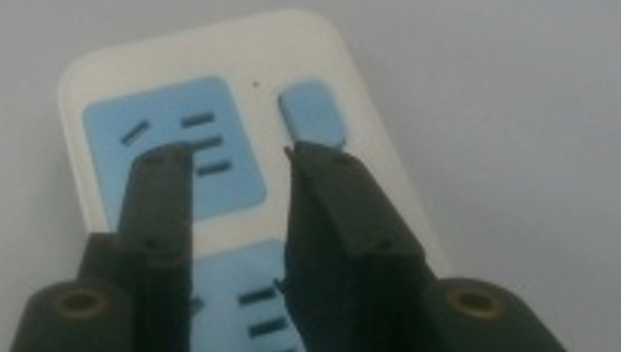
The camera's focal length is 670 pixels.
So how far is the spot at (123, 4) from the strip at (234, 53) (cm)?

That's roughly 5.8 cm.

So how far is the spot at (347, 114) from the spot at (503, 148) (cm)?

That's roughly 6.1 cm.

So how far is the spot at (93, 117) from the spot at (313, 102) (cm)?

That's roughly 5.1 cm.

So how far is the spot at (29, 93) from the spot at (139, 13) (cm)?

That's roughly 4.2 cm.

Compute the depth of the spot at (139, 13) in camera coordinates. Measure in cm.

19.7 cm or so.

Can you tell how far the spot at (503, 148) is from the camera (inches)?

It's about 7.9 in away.

